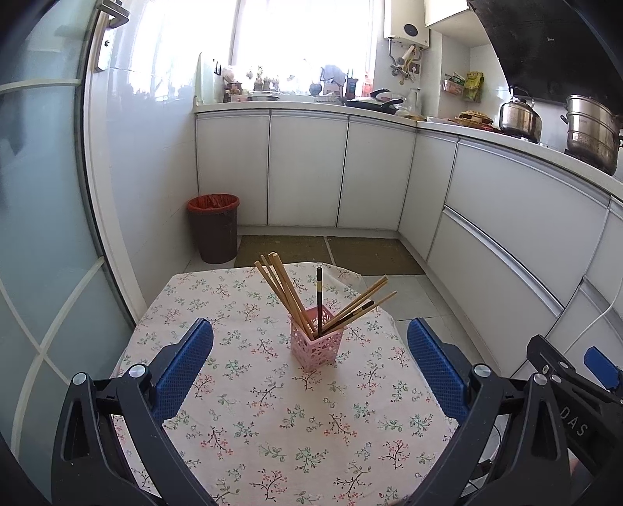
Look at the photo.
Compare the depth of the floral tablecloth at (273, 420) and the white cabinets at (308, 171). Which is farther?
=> white cabinets
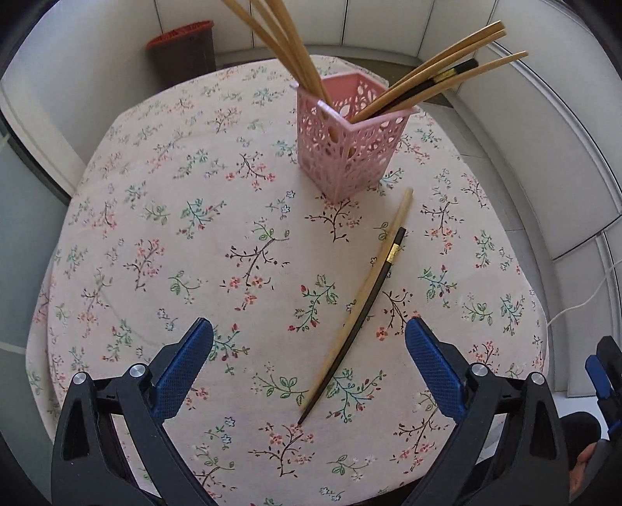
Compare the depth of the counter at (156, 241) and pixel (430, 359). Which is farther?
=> counter at (156, 241)
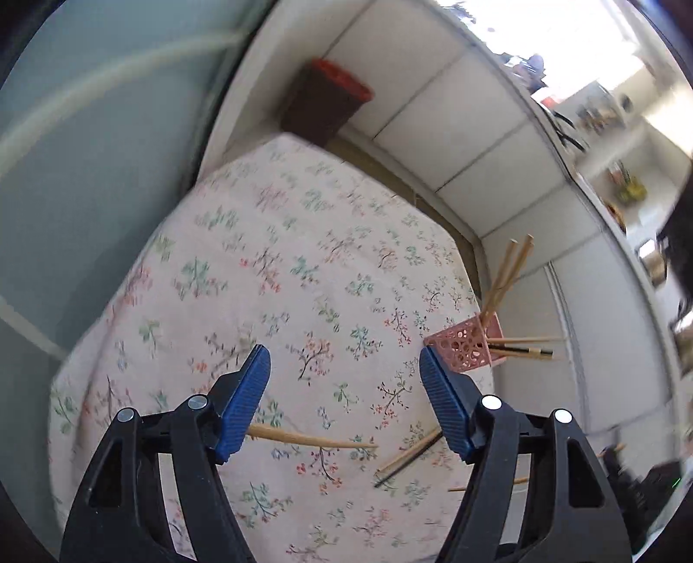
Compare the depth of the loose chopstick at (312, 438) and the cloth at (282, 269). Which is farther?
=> cloth
